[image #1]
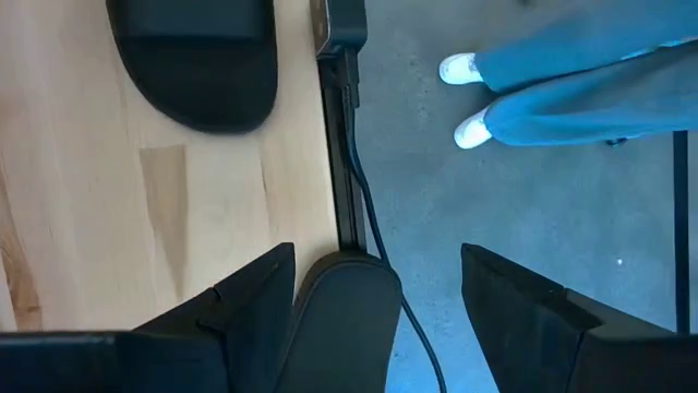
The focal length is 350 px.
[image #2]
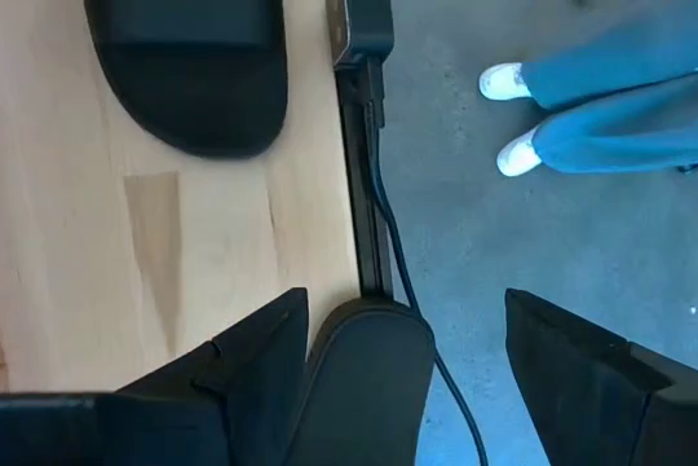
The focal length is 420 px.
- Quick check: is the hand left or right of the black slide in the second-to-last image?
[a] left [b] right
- b
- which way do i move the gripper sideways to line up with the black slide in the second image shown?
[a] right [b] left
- b
